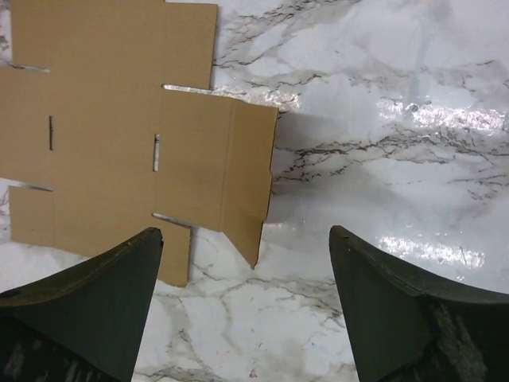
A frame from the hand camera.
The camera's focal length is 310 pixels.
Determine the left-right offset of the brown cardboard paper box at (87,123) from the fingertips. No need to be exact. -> I'd say 0.14 m left.
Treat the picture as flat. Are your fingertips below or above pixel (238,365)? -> In the picture, the fingertips are above pixel (238,365).
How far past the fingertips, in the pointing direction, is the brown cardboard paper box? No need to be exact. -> I'd say 0.13 m.
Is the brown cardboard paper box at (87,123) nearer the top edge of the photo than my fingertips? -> Yes.
